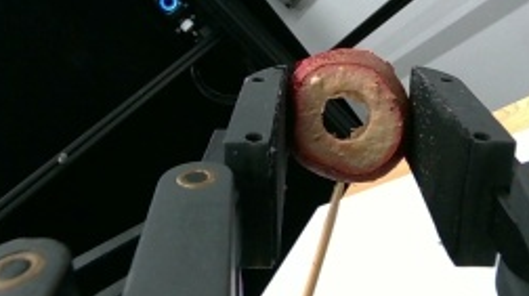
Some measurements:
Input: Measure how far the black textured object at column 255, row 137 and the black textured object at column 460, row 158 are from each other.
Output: About 4.3 cm apart.
